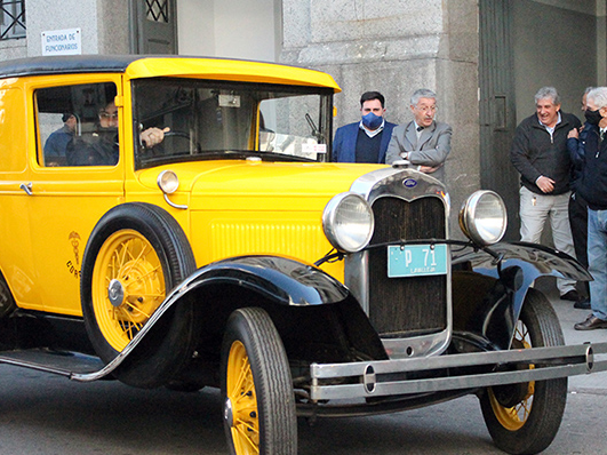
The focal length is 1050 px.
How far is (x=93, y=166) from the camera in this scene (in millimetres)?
5679

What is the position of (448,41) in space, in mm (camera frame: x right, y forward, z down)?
(1300, 9418, -1663)

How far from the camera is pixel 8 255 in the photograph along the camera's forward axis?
6143mm

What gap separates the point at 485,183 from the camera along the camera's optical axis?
1082 centimetres

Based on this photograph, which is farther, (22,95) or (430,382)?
(22,95)

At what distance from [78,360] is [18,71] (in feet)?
5.63

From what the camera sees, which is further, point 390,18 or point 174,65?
point 390,18

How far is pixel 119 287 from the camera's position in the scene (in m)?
5.34

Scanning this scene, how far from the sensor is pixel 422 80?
9.44 m

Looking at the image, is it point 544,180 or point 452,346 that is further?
point 544,180

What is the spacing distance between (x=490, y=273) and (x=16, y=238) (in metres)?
2.74

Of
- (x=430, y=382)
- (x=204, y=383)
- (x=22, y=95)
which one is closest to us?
(x=430, y=382)

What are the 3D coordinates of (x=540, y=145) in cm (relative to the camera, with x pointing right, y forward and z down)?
(213, 945, -73)

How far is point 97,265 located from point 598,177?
4.18m

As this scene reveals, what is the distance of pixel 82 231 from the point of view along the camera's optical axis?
18.6ft

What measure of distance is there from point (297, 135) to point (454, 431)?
1888 millimetres

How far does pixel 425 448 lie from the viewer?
5.31 m

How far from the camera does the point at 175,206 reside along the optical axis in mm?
5237

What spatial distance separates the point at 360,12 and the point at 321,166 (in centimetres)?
471

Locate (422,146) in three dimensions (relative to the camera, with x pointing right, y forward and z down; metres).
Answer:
(0.98, 8.64, -0.66)

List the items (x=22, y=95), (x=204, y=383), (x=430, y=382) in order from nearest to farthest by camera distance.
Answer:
(x=430, y=382), (x=204, y=383), (x=22, y=95)

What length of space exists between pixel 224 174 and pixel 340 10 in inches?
199

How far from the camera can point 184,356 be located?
4.91 m
